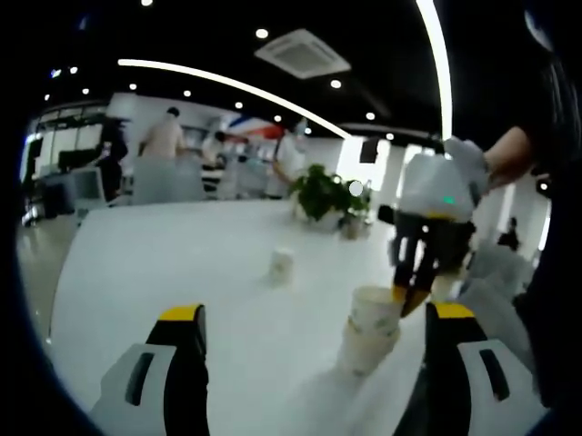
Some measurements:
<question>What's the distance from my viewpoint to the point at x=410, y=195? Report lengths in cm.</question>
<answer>14.7 centimetres</answer>
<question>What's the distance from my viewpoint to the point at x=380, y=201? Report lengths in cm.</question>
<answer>518.8 centimetres</answer>
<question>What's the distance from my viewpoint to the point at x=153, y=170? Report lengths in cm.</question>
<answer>75.9 centimetres</answer>
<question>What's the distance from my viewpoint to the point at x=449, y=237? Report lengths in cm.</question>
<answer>16.8 centimetres</answer>
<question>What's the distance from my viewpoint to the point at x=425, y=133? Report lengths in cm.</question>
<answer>392.7 centimetres</answer>
